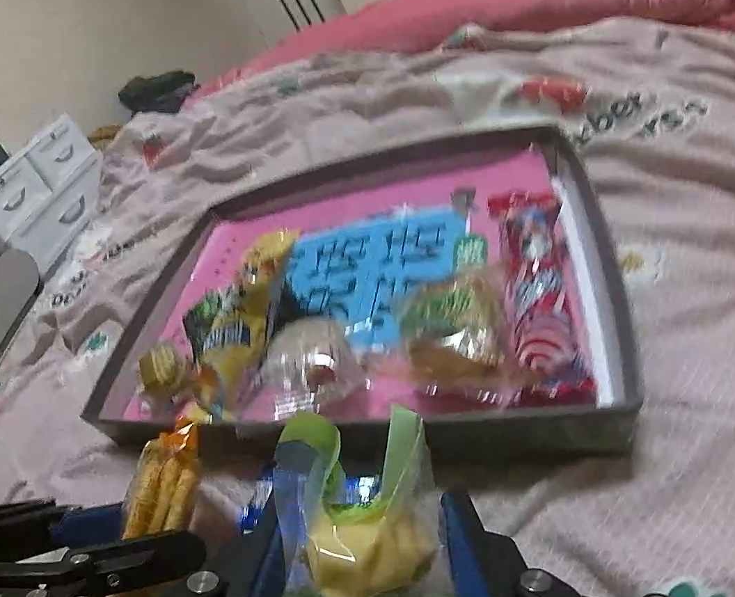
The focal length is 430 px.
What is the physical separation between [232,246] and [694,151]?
35.6 cm

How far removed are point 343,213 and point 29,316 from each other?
0.56 metres

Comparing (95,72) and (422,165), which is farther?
(95,72)

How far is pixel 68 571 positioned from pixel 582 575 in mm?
164

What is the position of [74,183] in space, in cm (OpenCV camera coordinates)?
(-106.5, -49.0, 128.2)

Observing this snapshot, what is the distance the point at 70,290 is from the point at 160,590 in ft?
1.48

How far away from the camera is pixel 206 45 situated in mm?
2482

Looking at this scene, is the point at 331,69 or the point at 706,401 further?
the point at 331,69

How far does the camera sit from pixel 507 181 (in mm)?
270

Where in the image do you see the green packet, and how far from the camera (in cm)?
(369, 550), 8.0 cm

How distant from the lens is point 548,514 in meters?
0.12

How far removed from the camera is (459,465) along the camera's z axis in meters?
0.15

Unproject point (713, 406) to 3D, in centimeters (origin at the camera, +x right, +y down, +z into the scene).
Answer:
(12.7, 3.1, 11.5)

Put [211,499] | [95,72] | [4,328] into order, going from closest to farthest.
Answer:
[211,499]
[4,328]
[95,72]

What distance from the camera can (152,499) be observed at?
0.13m

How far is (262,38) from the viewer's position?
2.89 m

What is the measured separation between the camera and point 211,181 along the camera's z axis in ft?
1.60

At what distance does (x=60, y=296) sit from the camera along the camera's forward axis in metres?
0.44
